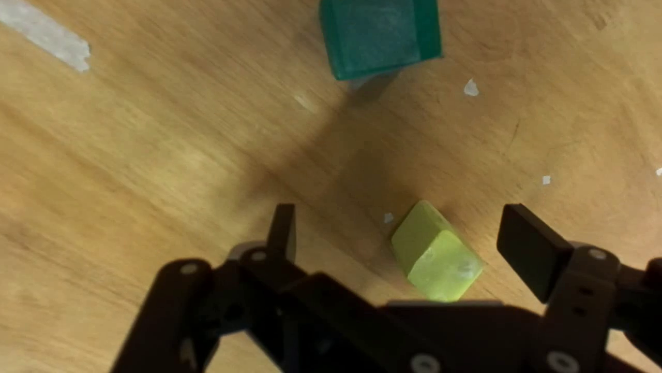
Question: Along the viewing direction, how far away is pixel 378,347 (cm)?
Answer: 7.1 centimeters

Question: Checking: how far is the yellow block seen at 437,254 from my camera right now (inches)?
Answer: 6.2 inches

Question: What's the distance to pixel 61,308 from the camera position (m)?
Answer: 0.185 meters

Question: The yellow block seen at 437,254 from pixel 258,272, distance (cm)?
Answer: 8.2 centimeters

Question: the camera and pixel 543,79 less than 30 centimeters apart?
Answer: Yes

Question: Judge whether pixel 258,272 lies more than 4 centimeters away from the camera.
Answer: Yes

